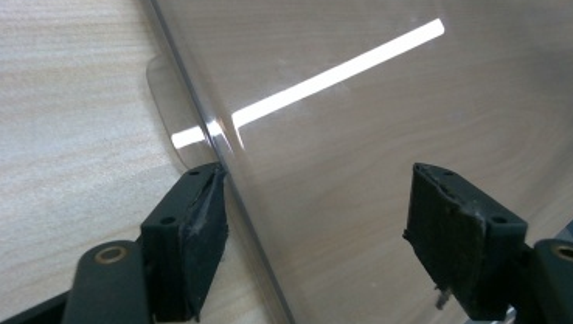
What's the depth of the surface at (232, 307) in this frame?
98 mm.
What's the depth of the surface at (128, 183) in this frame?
98 mm.
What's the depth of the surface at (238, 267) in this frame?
93 mm.
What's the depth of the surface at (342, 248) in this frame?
126 mm.
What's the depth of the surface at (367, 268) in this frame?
128 mm.
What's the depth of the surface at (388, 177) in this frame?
150 mm.
